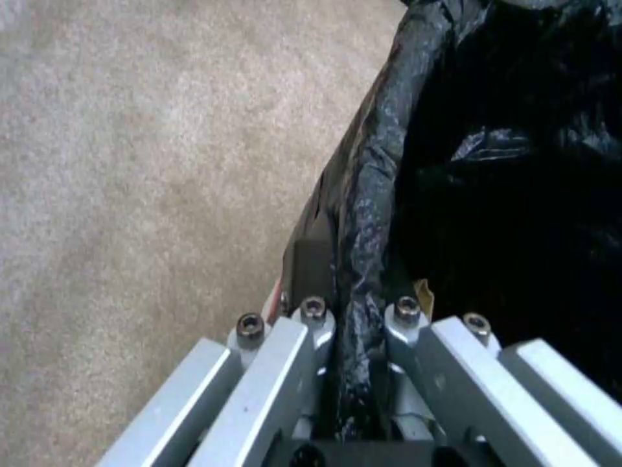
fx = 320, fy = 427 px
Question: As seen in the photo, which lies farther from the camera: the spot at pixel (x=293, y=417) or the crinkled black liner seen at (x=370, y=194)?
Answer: the crinkled black liner seen at (x=370, y=194)

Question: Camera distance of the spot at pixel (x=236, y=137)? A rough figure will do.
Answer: approx. 0.48 m

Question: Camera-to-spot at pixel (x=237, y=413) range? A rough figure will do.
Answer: approx. 0.06 m

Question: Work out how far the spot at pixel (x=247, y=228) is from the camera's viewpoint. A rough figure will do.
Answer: approx. 0.42 m

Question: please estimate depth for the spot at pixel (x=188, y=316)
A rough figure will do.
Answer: approx. 0.35 m

